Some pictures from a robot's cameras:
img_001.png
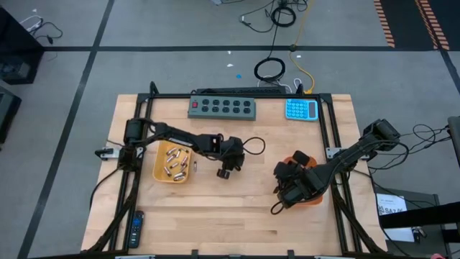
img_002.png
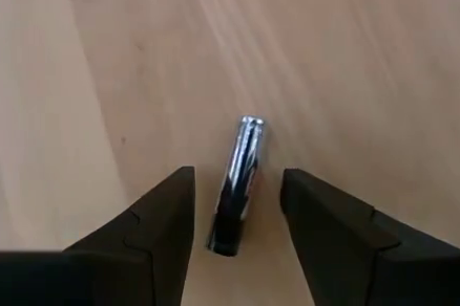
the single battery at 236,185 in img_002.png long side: 0.040 m
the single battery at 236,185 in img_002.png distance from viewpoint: 0.097 m
